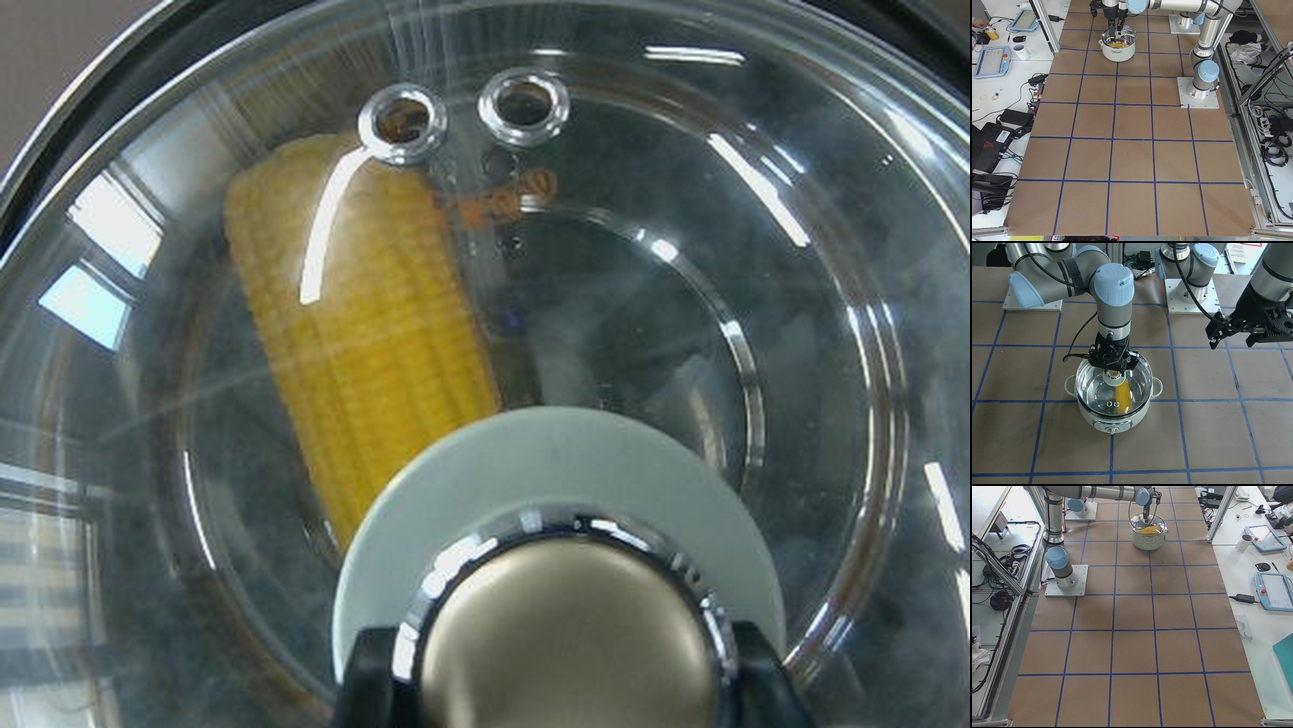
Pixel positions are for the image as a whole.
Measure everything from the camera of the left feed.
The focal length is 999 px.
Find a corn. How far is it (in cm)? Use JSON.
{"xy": [365, 331], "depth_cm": 20.0}
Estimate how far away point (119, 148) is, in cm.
18.3
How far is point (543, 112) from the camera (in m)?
0.20
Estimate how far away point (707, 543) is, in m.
0.15
